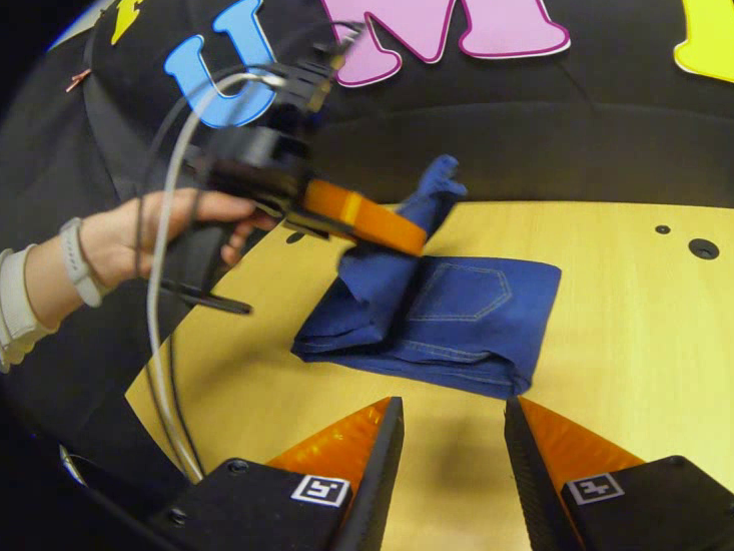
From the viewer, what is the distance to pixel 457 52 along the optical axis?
0.334 m

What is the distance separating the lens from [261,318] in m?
0.600

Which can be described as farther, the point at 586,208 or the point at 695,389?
the point at 586,208

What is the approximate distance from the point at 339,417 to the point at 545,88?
22.41 inches

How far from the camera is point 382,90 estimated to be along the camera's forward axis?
1.454ft

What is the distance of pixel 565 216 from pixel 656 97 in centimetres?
29.8

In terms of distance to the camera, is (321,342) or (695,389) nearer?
(695,389)

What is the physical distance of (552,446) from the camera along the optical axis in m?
0.088

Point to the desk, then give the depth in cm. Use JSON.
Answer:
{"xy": [702, 375], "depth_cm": 18.5}

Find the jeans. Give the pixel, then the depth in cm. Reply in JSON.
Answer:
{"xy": [452, 326], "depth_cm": 36.0}

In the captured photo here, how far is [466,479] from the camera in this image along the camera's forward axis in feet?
0.803

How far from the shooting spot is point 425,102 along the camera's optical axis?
43.5 centimetres

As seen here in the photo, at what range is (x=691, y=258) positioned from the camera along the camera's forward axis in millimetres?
291

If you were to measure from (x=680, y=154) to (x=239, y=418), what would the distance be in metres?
0.834

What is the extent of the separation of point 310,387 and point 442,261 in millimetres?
279

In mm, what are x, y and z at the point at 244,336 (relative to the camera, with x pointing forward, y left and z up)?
(578, 239, -130)

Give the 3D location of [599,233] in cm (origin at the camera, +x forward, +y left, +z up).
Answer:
(41.6, -37.0, 7.6)

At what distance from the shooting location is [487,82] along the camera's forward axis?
0.359 m

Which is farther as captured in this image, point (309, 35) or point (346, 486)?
point (309, 35)
